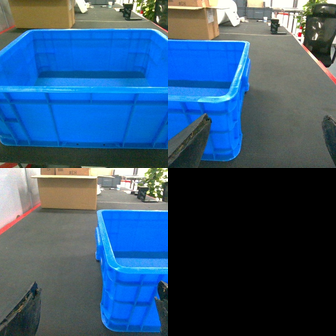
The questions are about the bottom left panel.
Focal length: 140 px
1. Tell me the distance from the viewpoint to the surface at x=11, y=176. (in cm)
89.6 cm.
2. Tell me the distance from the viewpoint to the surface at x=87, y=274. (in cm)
44.5 cm.
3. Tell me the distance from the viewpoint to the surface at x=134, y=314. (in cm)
26.0 cm.
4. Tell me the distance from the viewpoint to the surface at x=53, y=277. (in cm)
43.5 cm.
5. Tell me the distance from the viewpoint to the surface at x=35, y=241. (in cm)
66.4 cm.
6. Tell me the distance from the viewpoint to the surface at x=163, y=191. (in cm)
205.4 cm.
